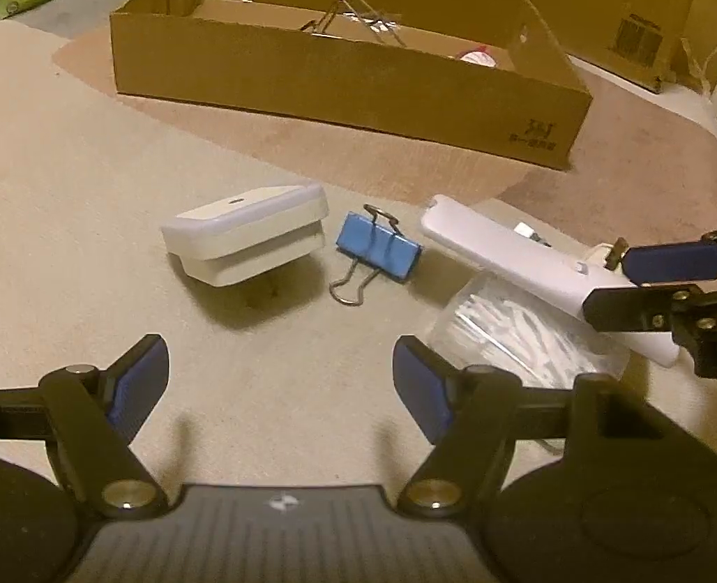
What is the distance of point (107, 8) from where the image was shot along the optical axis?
42.4 centimetres

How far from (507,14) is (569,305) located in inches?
14.96

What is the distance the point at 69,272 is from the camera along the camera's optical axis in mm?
227

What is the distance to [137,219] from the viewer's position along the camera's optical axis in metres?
0.259

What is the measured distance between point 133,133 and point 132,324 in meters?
0.153

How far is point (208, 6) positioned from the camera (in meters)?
0.449

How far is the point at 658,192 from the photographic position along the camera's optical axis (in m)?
0.380

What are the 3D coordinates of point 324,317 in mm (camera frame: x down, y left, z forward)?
(12, 16, 245)

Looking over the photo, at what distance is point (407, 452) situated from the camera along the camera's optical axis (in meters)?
0.209

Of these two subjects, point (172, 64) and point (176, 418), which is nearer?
point (176, 418)

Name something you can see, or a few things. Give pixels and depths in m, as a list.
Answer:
- shallow brown cardboard tray [346,84]: 0.319 m

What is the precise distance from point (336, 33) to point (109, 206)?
298 mm

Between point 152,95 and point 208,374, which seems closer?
point 208,374

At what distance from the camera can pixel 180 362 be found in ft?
0.700

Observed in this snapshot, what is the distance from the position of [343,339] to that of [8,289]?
16.5 cm

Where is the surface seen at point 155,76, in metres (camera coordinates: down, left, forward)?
(-0.148, 0.139, 0.317)

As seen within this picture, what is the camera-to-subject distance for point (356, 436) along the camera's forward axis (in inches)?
8.22

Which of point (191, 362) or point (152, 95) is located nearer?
point (191, 362)
